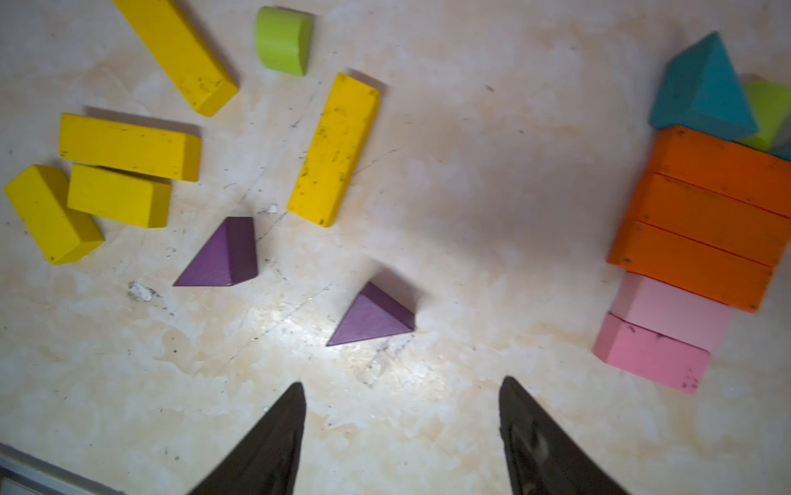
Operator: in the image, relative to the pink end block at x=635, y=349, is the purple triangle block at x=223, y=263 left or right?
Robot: left
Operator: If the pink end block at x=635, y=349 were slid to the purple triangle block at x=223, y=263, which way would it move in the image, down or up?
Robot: up
